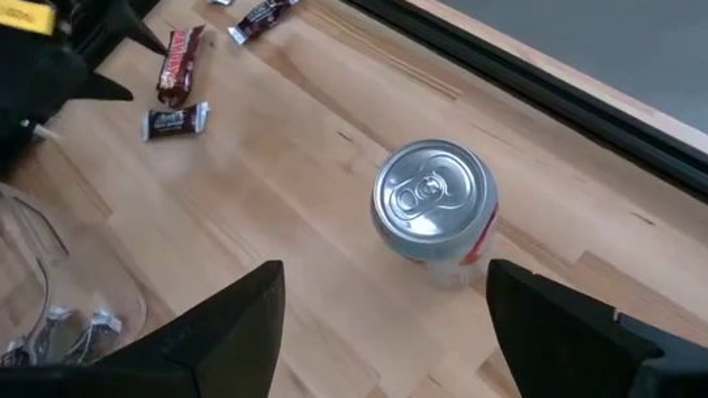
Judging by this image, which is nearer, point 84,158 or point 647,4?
point 84,158

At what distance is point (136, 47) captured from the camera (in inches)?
19.15

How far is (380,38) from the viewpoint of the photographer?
39.4 cm

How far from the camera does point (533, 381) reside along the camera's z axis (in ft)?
0.275

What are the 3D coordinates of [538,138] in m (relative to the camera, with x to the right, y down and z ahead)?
(0.141, -0.046, 0.323)

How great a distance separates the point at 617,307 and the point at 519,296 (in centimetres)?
23.6

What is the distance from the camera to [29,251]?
43.0 cm

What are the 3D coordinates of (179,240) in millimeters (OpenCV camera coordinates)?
(-159, 38, 383)

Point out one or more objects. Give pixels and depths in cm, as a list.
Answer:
- silver drink can (434, 212): 20.0 cm

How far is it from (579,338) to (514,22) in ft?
4.840

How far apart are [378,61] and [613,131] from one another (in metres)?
0.199

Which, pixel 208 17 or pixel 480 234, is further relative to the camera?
pixel 208 17

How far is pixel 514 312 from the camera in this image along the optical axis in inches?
3.58

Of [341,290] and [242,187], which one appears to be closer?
[341,290]

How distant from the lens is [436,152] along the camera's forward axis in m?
0.211

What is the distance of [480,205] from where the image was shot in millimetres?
196

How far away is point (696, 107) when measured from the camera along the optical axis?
111.9 centimetres

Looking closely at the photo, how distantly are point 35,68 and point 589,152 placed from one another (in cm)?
37.1
